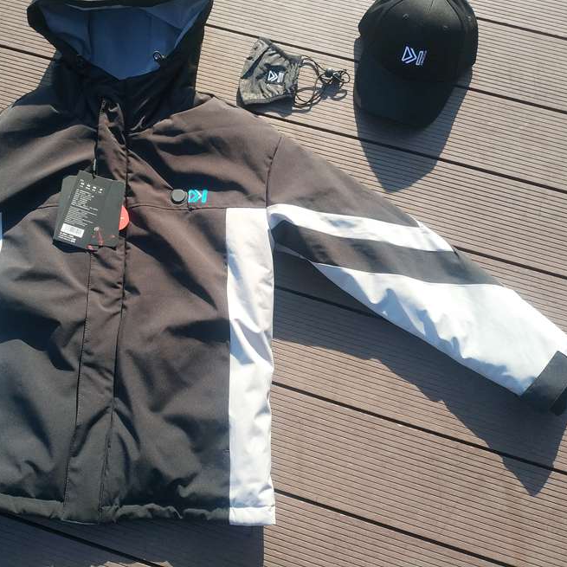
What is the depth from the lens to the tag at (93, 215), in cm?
124.6
